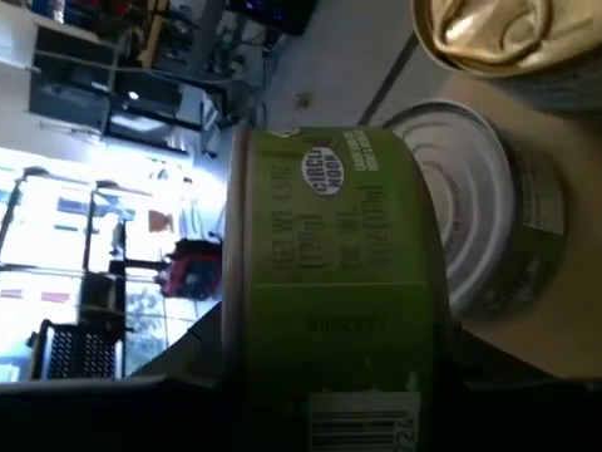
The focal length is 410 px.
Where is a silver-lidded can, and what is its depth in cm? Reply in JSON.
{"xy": [493, 183], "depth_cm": 14.1}
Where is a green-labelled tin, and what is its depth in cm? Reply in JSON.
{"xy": [335, 265], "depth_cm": 7.0}
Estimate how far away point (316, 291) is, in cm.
6.8
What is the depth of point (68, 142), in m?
3.95
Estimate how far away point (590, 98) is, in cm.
9.4
